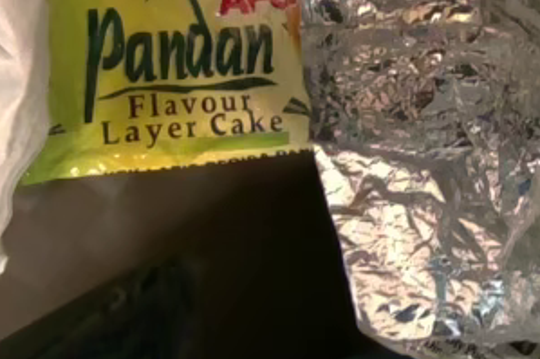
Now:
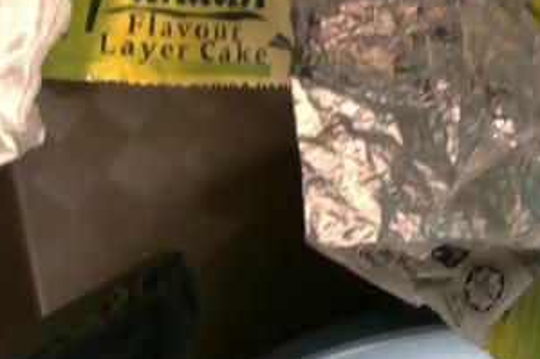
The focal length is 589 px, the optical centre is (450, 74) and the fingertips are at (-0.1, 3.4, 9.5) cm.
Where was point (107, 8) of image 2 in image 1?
[103, 93]
